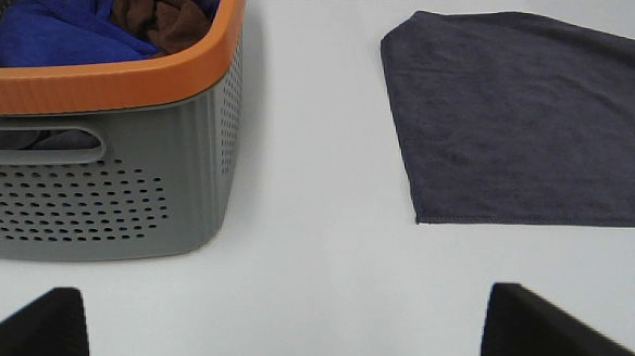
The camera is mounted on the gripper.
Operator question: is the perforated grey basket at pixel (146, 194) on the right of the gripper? no
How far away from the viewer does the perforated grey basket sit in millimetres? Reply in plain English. It's about 360mm away.
